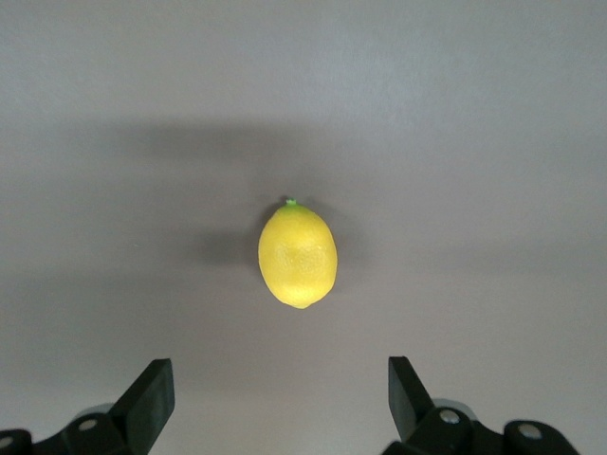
Can you tell how far the lemon at (298, 255) is from the camera in meters?
Answer:
Around 0.28 m.
The spot at (27, 221) vs the spot at (162, 373), which is nearer the lens?
Answer:
The spot at (162, 373).
how much further is the spot at (394, 294) than the spot at (377, 114) from the cam
[meters]
Answer:
Around 0.05 m.
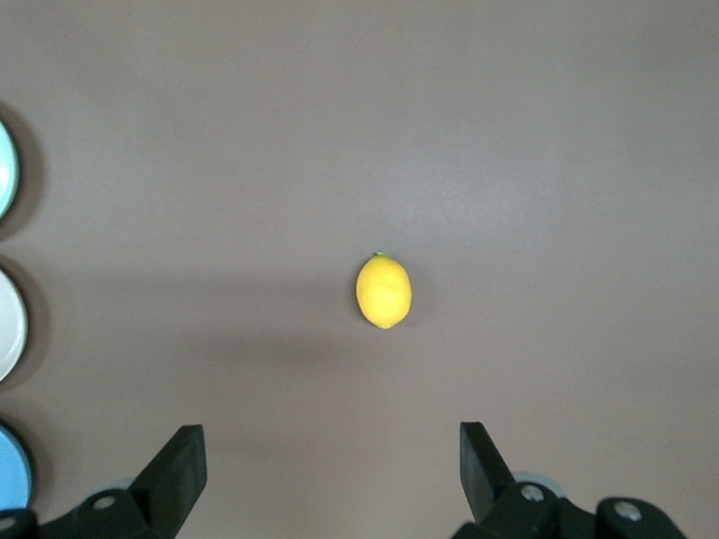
Can you tell how far the lemon at (384, 293) is from the camera in meters?
Answer:
Around 0.50 m.
The spot at (210, 33) vs the spot at (469, 457), which is nearer the lens?
Answer:
The spot at (469, 457).
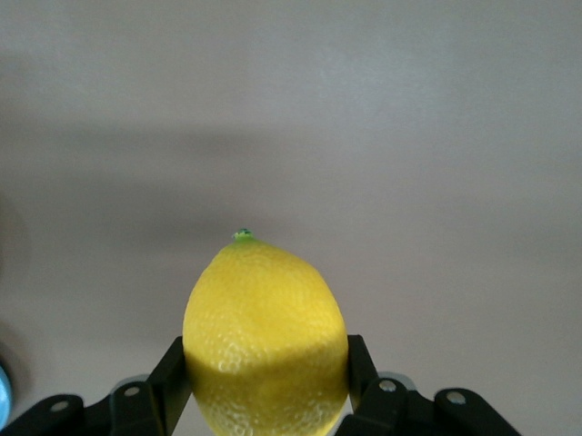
Can you tell how far the lemon at (263, 337) is from the camera in meters?
Answer:
Around 0.12 m.
The spot at (526, 333) vs the spot at (351, 372), which is nearer the lens?
Answer:
The spot at (351, 372).
